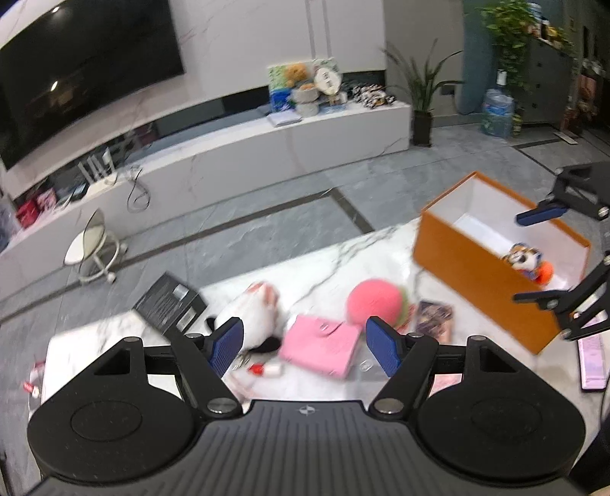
(1) Does the surface at (x=87, y=194) lie beyond 200cm of the camera?
Solution: no
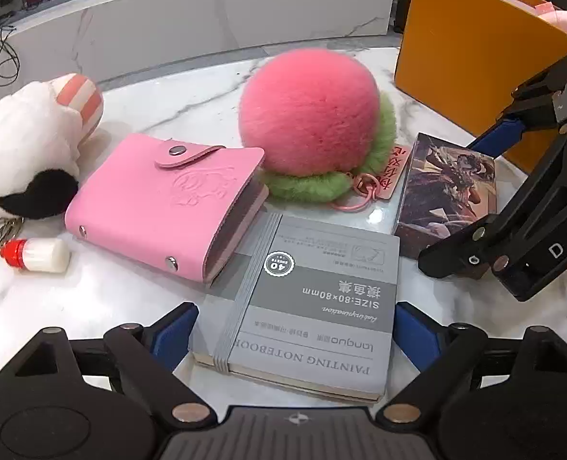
(2) Does the surface at (x=485, y=286) lie beyond 8cm of the camera?
Solution: yes
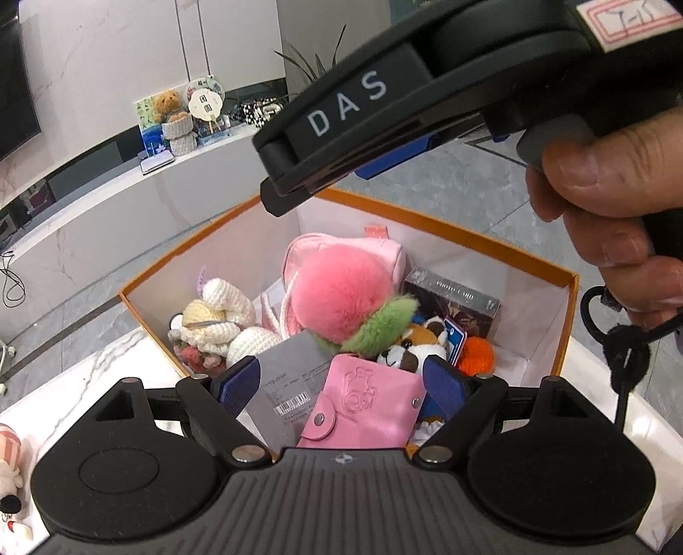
(3) Does the surface at (x=112, y=112) lie beyond 40cm of the camera?
Solution: yes
